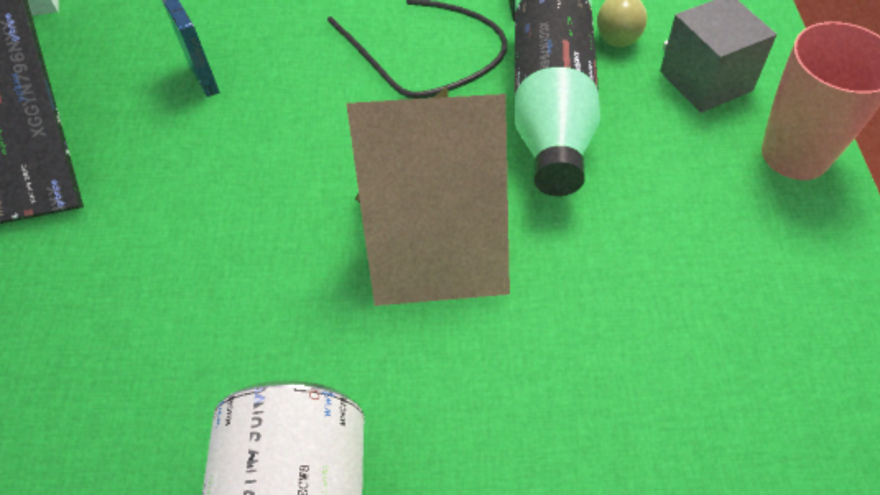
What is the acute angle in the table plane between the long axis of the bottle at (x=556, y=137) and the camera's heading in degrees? 7°.
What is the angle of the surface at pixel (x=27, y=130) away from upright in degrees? 55°.
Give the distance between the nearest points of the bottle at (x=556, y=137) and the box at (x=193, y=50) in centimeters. 20cm.
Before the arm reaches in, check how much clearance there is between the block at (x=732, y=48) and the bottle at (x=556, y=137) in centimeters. 5cm.
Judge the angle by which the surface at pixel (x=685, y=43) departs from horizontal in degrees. 90°.
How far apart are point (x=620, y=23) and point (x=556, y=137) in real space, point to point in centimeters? 14cm.
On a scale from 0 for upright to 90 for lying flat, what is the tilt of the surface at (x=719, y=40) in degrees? 89°.
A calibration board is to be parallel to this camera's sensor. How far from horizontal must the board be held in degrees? 36°.
